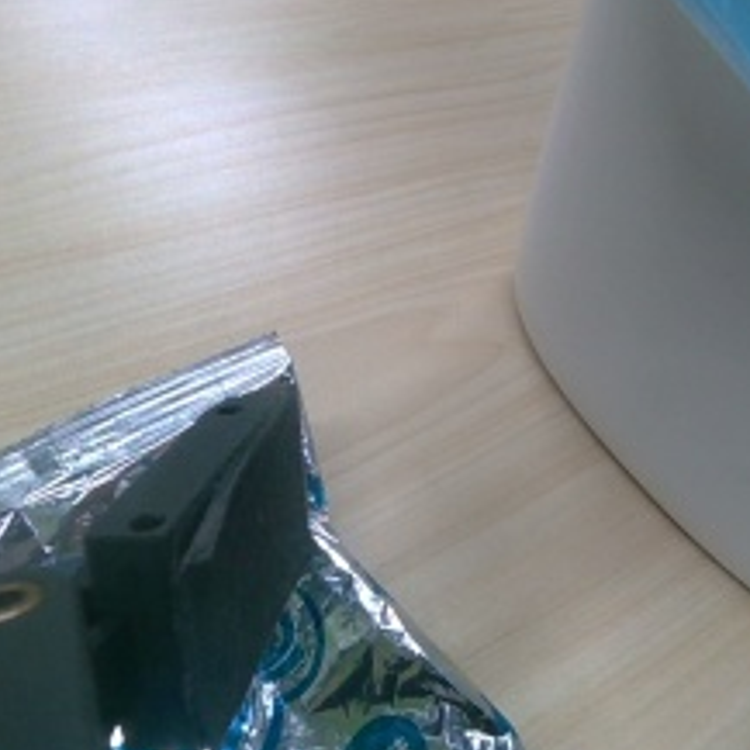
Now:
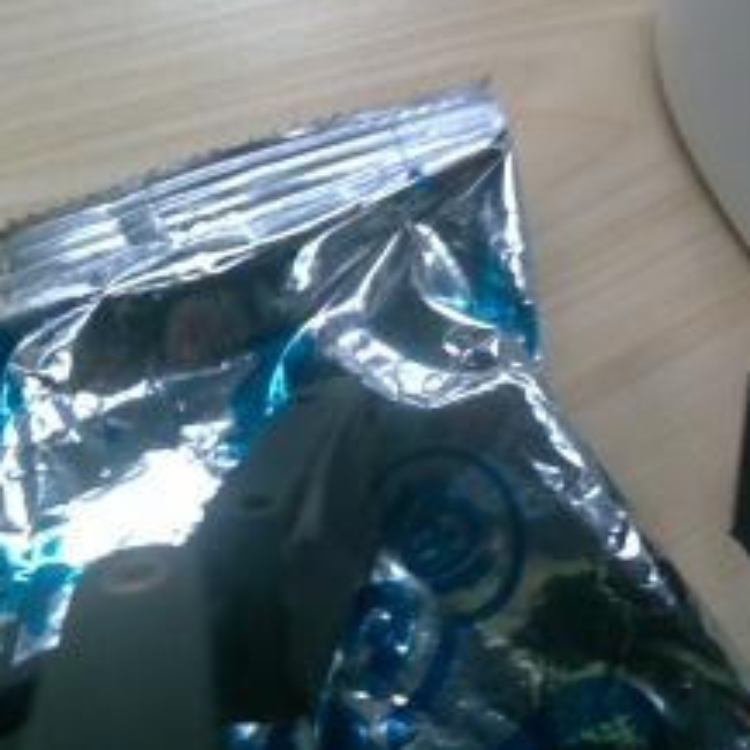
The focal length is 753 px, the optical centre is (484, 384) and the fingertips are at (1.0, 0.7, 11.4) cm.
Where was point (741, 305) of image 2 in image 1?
[582, 460]
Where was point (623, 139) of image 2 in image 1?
[499, 355]
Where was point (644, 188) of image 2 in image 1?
[512, 387]
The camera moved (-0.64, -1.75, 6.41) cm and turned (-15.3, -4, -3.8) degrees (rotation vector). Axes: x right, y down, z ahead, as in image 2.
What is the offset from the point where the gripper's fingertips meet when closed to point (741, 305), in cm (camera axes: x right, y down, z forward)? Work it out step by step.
Match in image 1: (582, 460)
Lens distortion: small
Corrected for the turn = (582, 460) rotated by (15.3, 4, 3.8) degrees = (639, 266)
Disparity in x = 639 - 741 = -102 px
Pixels from centre = 639 - 484 = 155 px
Depth = (focal length * move right - pixels from centre * move ahead) / disparity = (753 * (-0.64) - 155 * 6.41) / (-102) = (-481.92 - 993.55) / (-102) = -1475.47 / (-102) = 14.5 cm
Right of the camera = (x - centre x) * depth / focal length = (741 - 484) * 14.5 / 753 = 4.9 cm
Down from the camera = (y - centre y) * depth / focal length = (305 - 384) * 14.5 / 753 = -1.5 cm
Offset = (right, down, depth) - fingertips = (4.9, -1.5, 14.5) - (1.0, 0.7, 11.4) = (3.9, -2.2, 3.1) cm
Would the fingertips close on that exact spot? no
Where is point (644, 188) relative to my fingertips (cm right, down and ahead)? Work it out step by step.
Match in image 1: (512, 387)
Lens distortion: small
Corrected for the turn = (512, 387) rotated by (15.3, 4, 3.8) degrees = (574, 185)
Disparity in x = 574 - 644 = -70 px
Pixels from centre = 574 - 484 = 90 px
Depth = (focal length * move right - pixels from centre * move ahead) / disparity = (753 * (-0.64) - 90 * 6.41) / (-70) = (-481.92 - 576.9) / (-70) = -1058.82 / (-70) = 15.1 cm
Right of the camera = (x - centre x) * depth / focal length = (644 - 484) * 15.1 / 753 = 3.2 cm
Down from the camera = (y - centre y) * depth / focal length = (188 - 384) * 15.1 / 753 = -3.9 cm
Offset = (right, down, depth) - fingertips = (3.2, -3.9, 15.1) - (1.0, 0.7, 11.4) = (2.2, -4.6, 3.7) cm
Would the fingertips close on that exact spot? no
